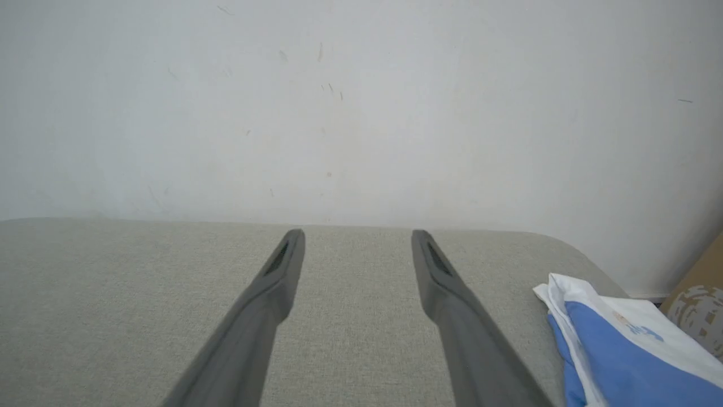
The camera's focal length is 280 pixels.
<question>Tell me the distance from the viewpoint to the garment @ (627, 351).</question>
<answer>Roughly 21.7 centimeters.</answer>
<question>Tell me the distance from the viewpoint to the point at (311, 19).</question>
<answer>Roughly 42.6 centimeters.</answer>
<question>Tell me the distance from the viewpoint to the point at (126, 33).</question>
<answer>Roughly 43.7 centimeters.</answer>
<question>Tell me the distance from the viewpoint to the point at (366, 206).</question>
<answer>Roughly 60.8 centimeters.</answer>
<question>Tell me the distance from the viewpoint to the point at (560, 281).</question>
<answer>Roughly 29.7 centimeters.</answer>
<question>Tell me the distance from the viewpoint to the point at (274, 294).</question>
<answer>Roughly 7.8 centimeters.</answer>
